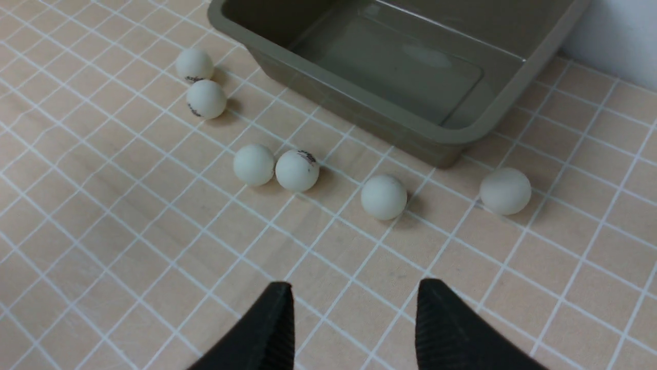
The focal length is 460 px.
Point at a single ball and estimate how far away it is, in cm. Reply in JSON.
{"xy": [383, 197], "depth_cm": 39.1}
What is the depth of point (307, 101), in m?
0.50
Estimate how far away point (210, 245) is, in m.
0.43
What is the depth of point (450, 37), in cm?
52.9
